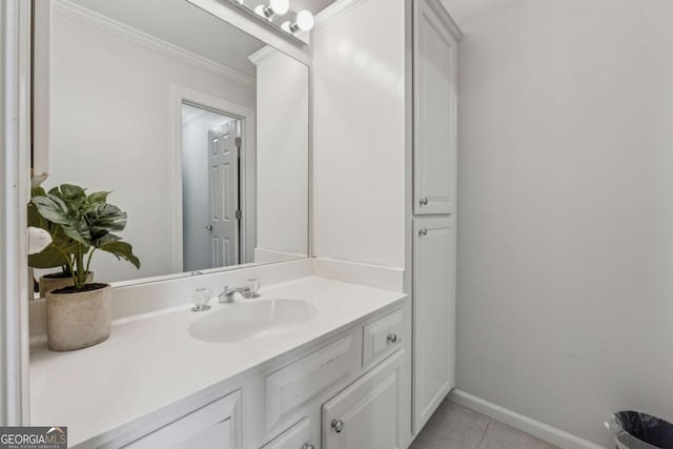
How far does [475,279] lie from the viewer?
1589mm

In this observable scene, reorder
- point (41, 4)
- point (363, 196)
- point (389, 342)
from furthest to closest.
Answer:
1. point (363, 196)
2. point (389, 342)
3. point (41, 4)

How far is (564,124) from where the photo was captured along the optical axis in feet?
4.31

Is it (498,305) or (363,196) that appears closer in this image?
(363,196)

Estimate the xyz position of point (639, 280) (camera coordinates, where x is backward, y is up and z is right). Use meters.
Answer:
(-1.17, -0.23, 1.24)

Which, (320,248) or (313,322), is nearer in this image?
(313,322)

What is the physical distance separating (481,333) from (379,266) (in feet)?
2.70

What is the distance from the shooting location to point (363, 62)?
1259 mm

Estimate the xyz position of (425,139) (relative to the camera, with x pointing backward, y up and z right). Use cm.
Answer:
(-127, 38, 40)

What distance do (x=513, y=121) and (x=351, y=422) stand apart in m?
1.53

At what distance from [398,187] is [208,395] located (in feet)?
3.03

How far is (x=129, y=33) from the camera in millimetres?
935

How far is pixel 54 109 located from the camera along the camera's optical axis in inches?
31.5

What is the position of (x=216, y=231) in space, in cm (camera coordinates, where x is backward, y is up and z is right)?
(-116, -3, -49)

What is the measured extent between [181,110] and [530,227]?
164 centimetres

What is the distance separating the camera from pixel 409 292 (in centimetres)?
118

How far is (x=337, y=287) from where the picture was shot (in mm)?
1266

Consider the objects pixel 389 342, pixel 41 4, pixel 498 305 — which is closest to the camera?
pixel 41 4

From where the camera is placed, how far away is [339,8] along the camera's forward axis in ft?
4.37

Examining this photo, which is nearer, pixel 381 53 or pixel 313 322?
pixel 313 322

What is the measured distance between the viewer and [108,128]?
895mm

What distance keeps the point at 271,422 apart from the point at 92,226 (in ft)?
2.04

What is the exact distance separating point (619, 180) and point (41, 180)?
77.3 inches
